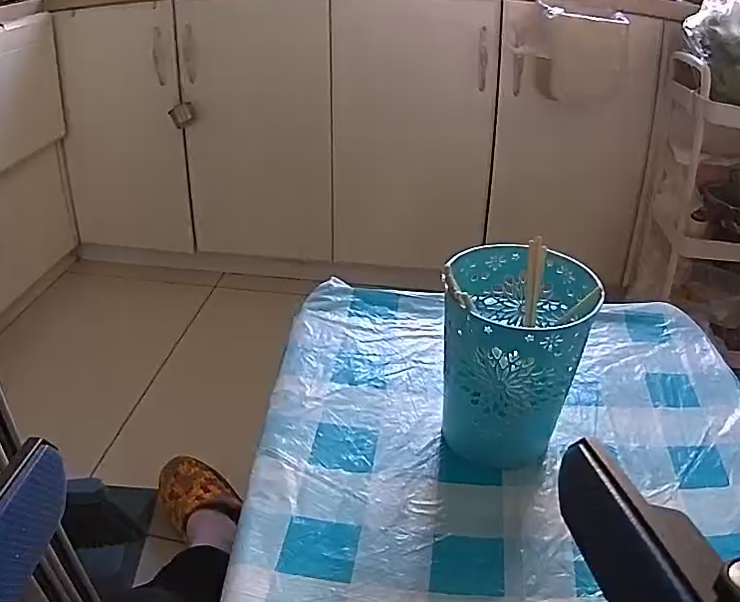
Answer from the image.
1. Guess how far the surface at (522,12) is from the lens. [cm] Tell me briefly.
From where the picture was taken, the surface at (522,12) is about 116.5 centimeters away.
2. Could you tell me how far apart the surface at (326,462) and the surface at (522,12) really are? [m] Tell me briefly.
Measured point to point, the surface at (326,462) and the surface at (522,12) are 1.053 meters apart.
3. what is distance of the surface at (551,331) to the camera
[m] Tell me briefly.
Measured from the camera, the surface at (551,331) is 0.423 meters away.
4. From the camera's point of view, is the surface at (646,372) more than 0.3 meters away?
Yes
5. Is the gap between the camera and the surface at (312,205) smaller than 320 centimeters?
Yes
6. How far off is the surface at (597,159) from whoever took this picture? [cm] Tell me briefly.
Measured from the camera, the surface at (597,159) is 130.8 centimeters away.
